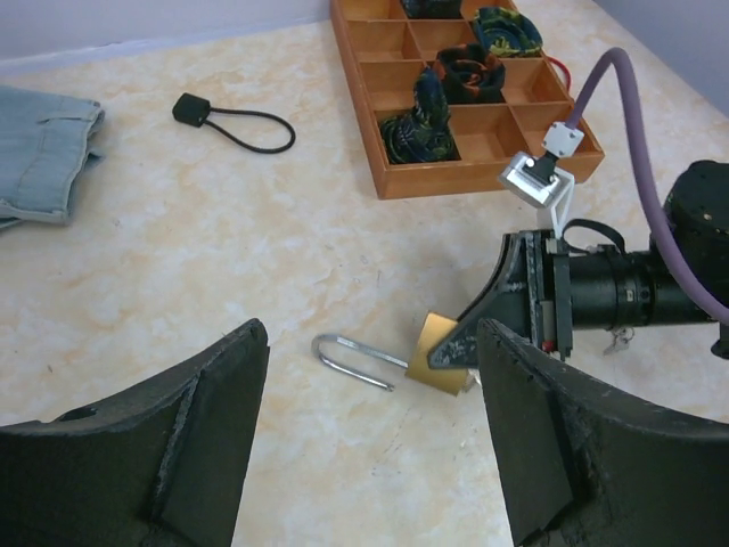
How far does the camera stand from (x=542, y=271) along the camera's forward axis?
30.9 cm

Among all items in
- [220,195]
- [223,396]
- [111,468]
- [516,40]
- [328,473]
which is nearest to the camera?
[111,468]

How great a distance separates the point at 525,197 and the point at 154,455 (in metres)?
0.303

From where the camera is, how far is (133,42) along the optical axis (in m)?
0.563

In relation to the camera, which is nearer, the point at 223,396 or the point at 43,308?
the point at 223,396

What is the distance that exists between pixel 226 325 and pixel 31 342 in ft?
0.529

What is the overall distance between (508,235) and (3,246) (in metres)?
0.459

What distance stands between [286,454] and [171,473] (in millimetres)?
299

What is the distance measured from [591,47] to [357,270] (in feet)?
1.836

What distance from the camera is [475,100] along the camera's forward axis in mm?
514

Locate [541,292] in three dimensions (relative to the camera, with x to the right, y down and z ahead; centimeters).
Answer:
(11.8, 1.3, 30.7)

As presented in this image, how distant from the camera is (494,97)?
523 mm

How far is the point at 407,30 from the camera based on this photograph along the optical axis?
583mm

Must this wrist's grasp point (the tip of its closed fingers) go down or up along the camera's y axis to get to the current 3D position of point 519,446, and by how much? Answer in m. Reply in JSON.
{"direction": "down", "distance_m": 0.022}

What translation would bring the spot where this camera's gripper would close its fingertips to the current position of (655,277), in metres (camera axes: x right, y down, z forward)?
(0.192, -0.017, 0.149)

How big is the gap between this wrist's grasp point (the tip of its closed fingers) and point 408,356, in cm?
26.6

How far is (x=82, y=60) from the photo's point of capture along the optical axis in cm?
54.5

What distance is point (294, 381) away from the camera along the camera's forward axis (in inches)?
15.14

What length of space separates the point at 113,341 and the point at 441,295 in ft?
0.990

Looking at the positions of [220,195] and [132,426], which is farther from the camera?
[220,195]

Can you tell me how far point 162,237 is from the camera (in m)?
0.438

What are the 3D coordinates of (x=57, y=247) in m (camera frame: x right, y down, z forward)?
(-0.298, -0.025, 0.420)

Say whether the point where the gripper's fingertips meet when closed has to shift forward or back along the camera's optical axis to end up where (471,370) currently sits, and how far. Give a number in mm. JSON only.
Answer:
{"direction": "forward", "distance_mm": 207}

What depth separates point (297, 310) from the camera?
1.367ft

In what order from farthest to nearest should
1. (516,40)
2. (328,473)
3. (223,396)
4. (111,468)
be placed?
1. (516,40)
2. (328,473)
3. (223,396)
4. (111,468)

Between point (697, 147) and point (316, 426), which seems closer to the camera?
point (316, 426)

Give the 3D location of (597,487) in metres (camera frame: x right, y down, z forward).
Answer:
(0.036, 0.034, 0.069)
